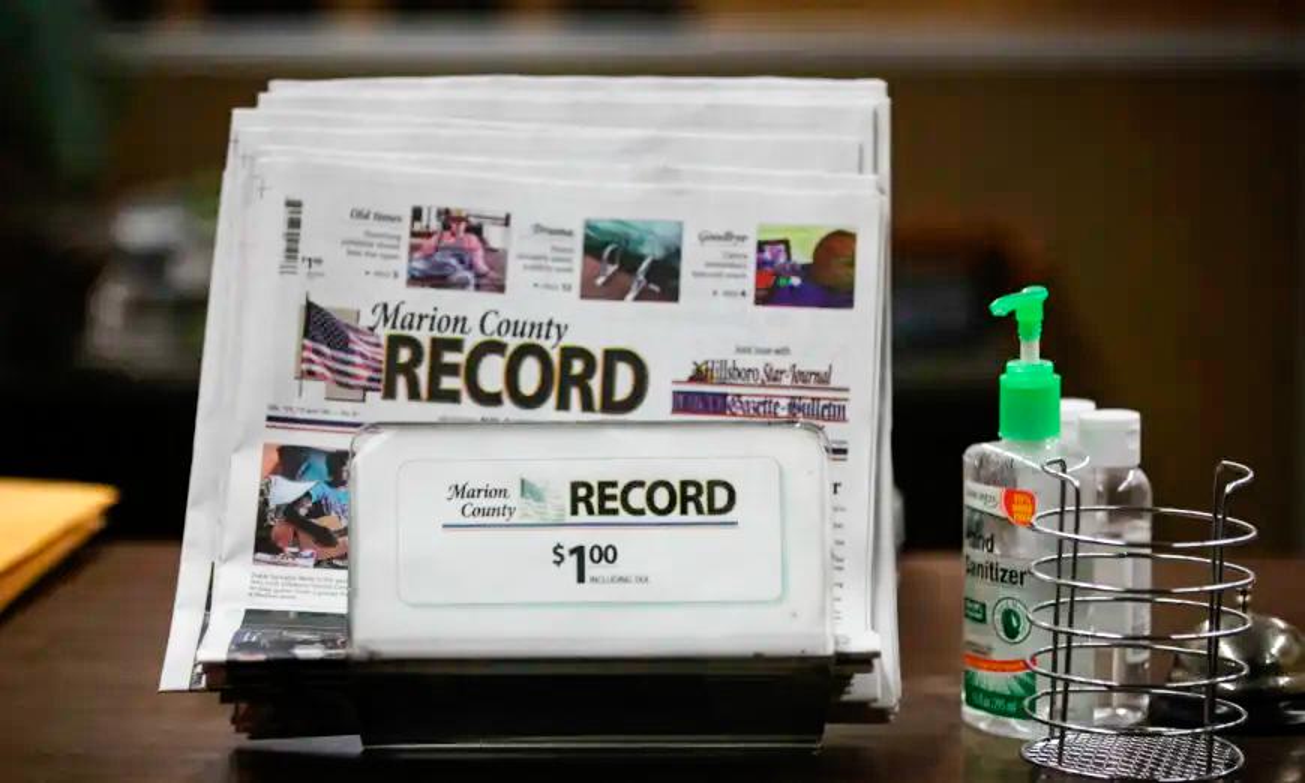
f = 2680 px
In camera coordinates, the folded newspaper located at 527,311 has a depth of 1177 mm.
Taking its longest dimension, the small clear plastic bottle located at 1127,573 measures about 138 mm.
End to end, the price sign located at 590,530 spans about 150 mm.
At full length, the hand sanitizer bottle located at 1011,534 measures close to 186 mm.
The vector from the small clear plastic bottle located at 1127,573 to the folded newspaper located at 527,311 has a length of 292 mm.
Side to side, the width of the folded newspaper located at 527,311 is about 310 mm.
